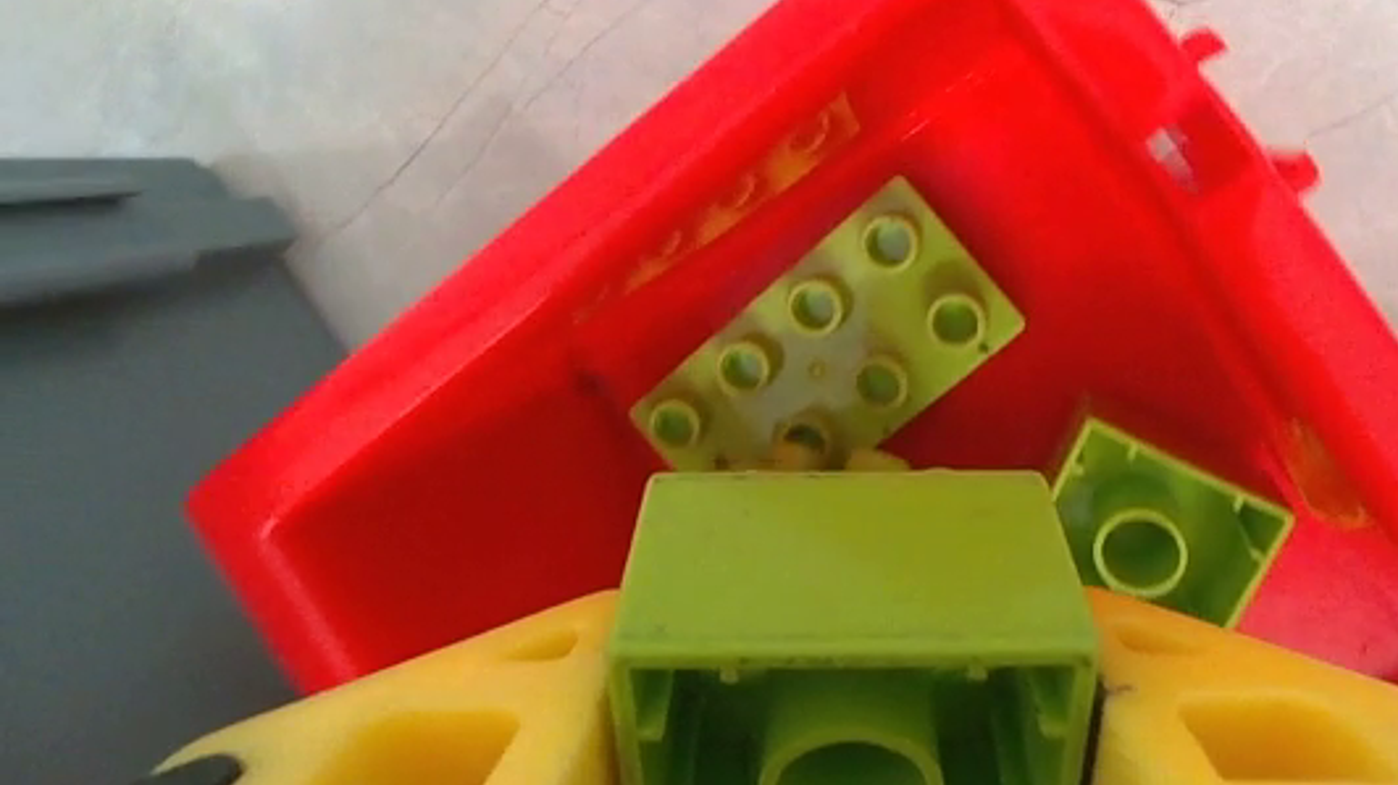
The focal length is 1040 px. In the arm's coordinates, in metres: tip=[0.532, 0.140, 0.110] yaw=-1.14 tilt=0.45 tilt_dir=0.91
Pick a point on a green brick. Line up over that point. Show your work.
Green brick: at (1160, 531)
Spot straight below the gripper: (845, 642)
Gap right in the image ≈ 0.032 m
Gap up in the image ≈ -0.009 m, after correcting for the viewing angle (in raw pixels, the point is above the landing spot)
Image right, in the arm's axes = (cos(yaw), sin(yaw)) = (cos(-1.14), sin(-1.14)) = (0.418, -0.909)
Image up, in the arm's axes = (-sin(yaw), cos(yaw)) = (0.909, 0.418)
Move = gap right · image right + gap up · image up = 0.032 · (0.418, -0.909) + (-0.009) · (0.909, 0.418) = (0.005, -0.033) m
Goal = tip + move = (0.532, 0.140) + (0.005, -0.033) = (0.537, 0.107) m
Length of the move = √(0.005² + (-0.033)²) = 0.033 m
Lined up to begin with (within 0.02 m)? 0.033 ≥ 0.02, so no
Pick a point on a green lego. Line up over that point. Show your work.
Green lego: at (855, 655)
Spot straight below the gripper: (845, 642)
Gap right in the image ≈ 0.005 m
Gap up in the image ≈ 0.009 m
Image right, in the arm's axes = (cos(yaw), sin(yaw)) = (cos(-1.14), sin(-1.14)) = (0.418, -0.909)
Image up, in the arm's axes = (-sin(yaw), cos(yaw)) = (0.909, 0.418)
Move = gap right · image right + gap up · image up = 0.005 · (0.418, -0.909) + 0.009 · (0.909, 0.418) = (0.010, -0.001) m
Goal = tip + move = (0.532, 0.140) + (0.010, -0.001) = (0.542, 0.139) m
Length of the move = √(0.010² + (-0.001)²) = 0.010 m
Lined up to begin with (within 0.02 m)? 0.010 < 0.02, so yes
